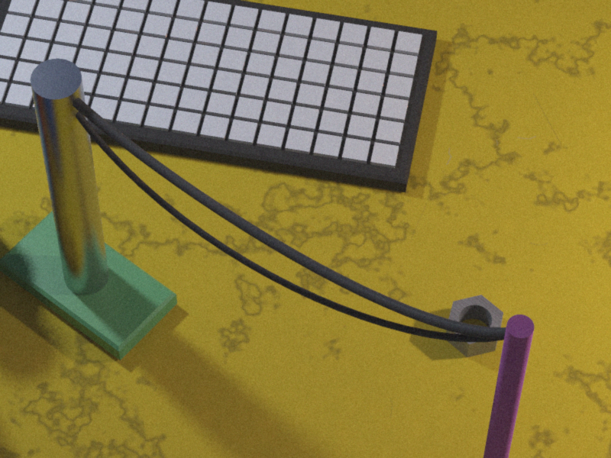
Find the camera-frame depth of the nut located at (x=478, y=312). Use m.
The nut located at (x=478, y=312) sits about 1.29 m away.

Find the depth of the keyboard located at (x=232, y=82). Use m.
The keyboard located at (x=232, y=82) sits about 1.38 m away.

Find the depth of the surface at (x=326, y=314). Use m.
The surface at (x=326, y=314) sits about 1.30 m away.

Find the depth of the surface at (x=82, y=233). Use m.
The surface at (x=82, y=233) sits about 1.23 m away.

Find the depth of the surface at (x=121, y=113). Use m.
The surface at (x=121, y=113) sits about 1.36 m away.

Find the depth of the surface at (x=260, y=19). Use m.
The surface at (x=260, y=19) sits about 1.41 m away.

